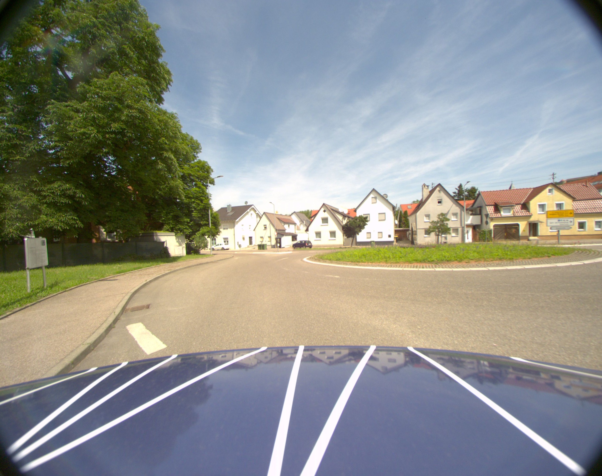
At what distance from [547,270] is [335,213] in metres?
31.6

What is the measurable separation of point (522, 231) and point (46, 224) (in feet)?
155

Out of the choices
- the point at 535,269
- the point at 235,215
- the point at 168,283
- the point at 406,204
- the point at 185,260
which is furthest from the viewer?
the point at 406,204

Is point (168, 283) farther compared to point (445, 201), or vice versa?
point (445, 201)

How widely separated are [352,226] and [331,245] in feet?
26.6

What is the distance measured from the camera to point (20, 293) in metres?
6.74

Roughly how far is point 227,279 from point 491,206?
37966 millimetres

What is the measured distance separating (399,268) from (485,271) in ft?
8.60

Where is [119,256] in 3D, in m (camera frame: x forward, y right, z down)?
(15.32, -13.26, 1.19)

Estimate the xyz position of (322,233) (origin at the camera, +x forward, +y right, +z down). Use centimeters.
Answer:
(3720, 348, -127)

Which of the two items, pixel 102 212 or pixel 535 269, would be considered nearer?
pixel 535 269

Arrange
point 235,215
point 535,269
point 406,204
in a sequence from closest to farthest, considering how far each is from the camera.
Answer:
1. point 535,269
2. point 235,215
3. point 406,204

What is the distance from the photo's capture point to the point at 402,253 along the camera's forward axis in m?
11.2

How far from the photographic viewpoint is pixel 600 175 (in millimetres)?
53480

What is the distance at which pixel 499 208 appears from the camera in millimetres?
29985

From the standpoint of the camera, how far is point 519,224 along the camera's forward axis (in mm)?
29094

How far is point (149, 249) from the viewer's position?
1714cm

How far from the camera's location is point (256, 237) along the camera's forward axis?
4277 centimetres

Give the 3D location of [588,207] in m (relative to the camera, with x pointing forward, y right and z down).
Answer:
(27.11, 36.73, -4.21)

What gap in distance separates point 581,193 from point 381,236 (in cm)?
2597

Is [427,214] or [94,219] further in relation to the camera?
[427,214]

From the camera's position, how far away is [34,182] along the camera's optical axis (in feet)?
34.8

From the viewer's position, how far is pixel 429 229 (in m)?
27.1
